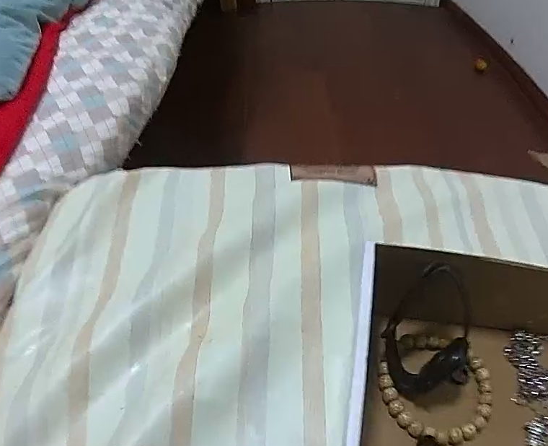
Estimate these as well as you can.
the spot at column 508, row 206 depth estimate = 36.0 cm
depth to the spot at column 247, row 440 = 23.3 cm
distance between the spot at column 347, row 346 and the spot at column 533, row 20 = 156.9 cm
